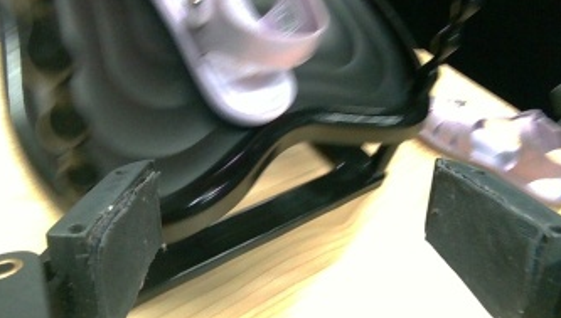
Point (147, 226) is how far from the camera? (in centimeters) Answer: 8.9 centimeters
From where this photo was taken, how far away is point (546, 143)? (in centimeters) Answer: 35.3 centimeters
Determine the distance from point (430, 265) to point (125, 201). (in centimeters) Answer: 28.9 centimeters
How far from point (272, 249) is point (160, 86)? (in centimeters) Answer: 15.1 centimeters
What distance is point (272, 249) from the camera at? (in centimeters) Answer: 28.5 centimeters
